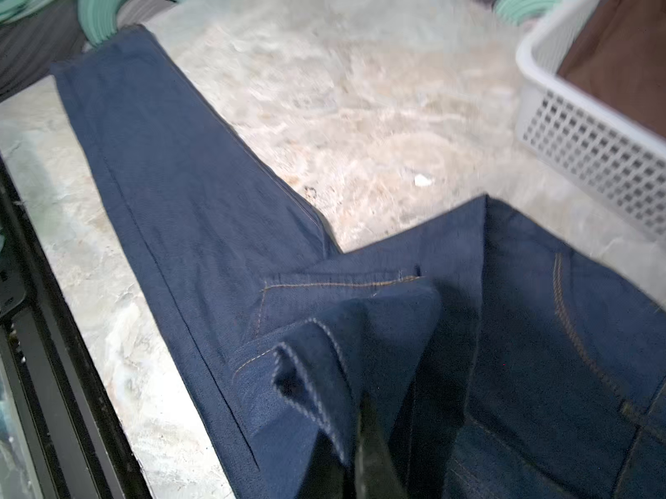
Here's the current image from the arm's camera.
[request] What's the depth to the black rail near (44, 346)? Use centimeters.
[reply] 30.2 cm
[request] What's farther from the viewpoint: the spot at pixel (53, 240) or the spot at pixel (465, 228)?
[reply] The spot at pixel (53, 240)
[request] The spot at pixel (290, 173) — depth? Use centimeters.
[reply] 36.1 cm
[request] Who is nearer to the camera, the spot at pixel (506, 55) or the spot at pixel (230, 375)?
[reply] The spot at pixel (230, 375)
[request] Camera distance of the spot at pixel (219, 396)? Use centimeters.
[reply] 27.2 cm
